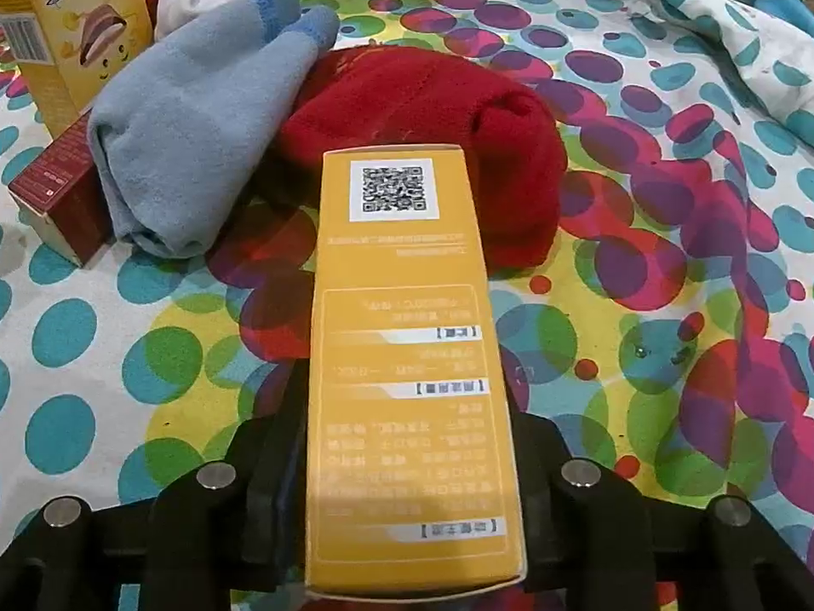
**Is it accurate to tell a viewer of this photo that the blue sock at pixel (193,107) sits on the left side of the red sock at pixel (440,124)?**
yes

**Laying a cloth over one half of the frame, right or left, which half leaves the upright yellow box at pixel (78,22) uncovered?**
right

